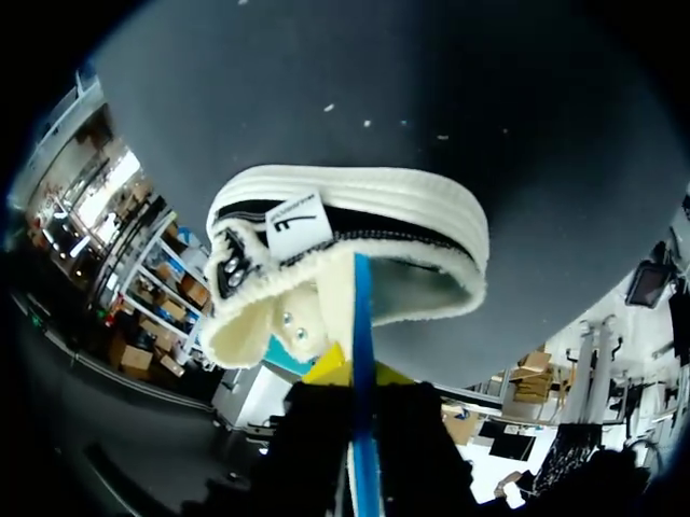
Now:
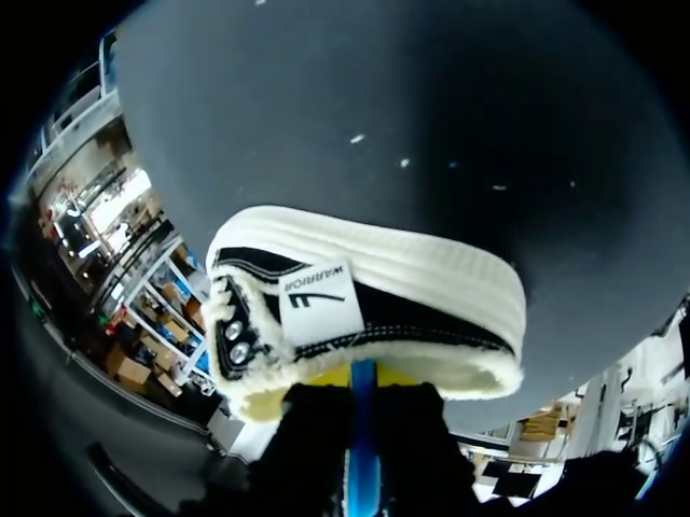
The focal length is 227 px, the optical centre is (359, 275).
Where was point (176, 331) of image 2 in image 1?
[173, 310]
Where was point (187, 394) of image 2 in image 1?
[189, 373]
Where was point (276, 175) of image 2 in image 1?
[264, 139]
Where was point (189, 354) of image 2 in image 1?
[188, 332]
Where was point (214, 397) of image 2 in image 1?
[215, 372]
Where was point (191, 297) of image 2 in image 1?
[185, 274]
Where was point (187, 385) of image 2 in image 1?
[188, 363]
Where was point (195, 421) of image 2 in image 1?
[200, 399]
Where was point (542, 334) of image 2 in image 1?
[506, 267]
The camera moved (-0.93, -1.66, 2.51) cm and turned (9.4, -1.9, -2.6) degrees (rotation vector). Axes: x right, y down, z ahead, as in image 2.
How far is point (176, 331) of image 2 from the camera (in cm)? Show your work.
In image 1: (173, 310)
Lens distortion: too large to triangulate
Depth ≈ 214.6 cm
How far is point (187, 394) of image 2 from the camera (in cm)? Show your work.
In image 1: (189, 373)
Lens distortion: too large to triangulate
Depth ≈ 286.4 cm
